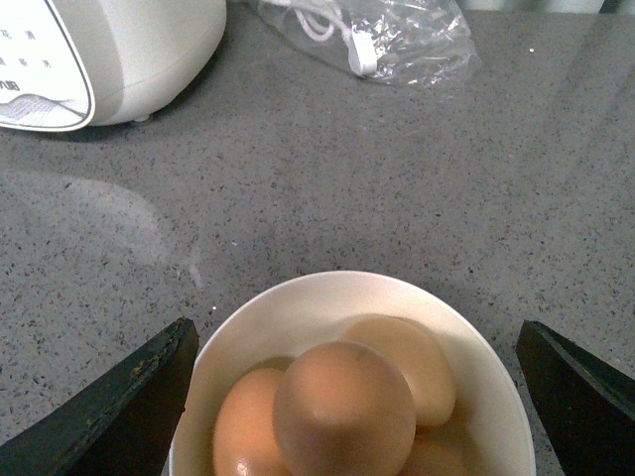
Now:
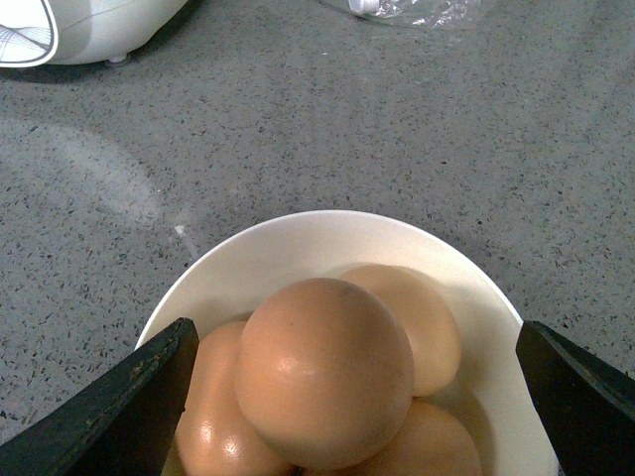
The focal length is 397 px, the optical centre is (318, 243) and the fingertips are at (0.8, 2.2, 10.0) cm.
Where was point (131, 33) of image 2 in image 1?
[155, 98]
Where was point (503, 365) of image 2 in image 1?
[492, 405]
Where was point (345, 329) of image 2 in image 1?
[360, 385]
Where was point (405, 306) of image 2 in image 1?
[407, 356]
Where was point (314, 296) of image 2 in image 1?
[336, 359]
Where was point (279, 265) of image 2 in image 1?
[295, 317]
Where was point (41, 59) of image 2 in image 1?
[77, 125]
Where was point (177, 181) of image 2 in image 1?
[199, 235]
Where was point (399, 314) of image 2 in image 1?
[401, 364]
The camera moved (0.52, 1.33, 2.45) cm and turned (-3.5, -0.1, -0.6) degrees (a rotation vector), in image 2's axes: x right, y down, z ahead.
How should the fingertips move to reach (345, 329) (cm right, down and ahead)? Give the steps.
Same point in image 1: (360, 385)
Lens distortion: small
With the camera's turn undone = (360, 385) rotated by (3.5, 0.1, 0.6) degrees = (359, 359)
Shift in y = 359 - 329 = 30 px
Pixels from centre = 359 - 243 = 116 px
Depth = (focal length * move down - pixels from centre * move ahead) / shift = (397 * 1.33 - 116 * 2.45) / 30 = (528.01 - 284.2) / 30 = 243.81 / 30 = 8.1 cm
Right of the camera = (x - centre x) * depth / focal length = (345 - 318) * 8.1 / 397 = 0.6 cm
Down from the camera = (y - centre y) * depth / focal length = (329 - 243) * 8.1 / 397 = 1.8 cm
Offset = (right, down, depth) - fingertips = (0.6, 1.8, 8.1) - (0.8, 2.2, 10.0) = (-0.2, -0.4, -1.9) cm
If I closed now, would that point be between the fingertips? maybe
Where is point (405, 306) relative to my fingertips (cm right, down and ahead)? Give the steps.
Same point in image 1: (407, 356)
Lens distortion: small
With the camera's turn undone = (407, 356) rotated by (3.5, 0.1, 0.6) degrees = (405, 331)
Shift in y = 331 - 306 = 25 px
Pixels from centre = 331 - 243 = 88 px
Depth = (focal length * move down - pixels from centre * move ahead) / shift = (397 * 1.33 - 88 * 2.45) / 25 = (528.01 - 215.6) / 25 = 312.41 / 25 = 12.5 cm
Right of the camera = (x - centre x) * depth / focal length = (405 - 318) * 12.5 / 397 = 2.7 cm
Down from the camera = (y - centre y) * depth / focal length = (306 - 243) * 12.5 / 397 = 2.0 cm
Offset = (right, down, depth) - fingertips = (2.7, 2.0, 12.5) - (0.8, 2.2, 10.0) = (1.9, -0.2, 2.5) cm
If I closed now, would that point be between the fingertips? no
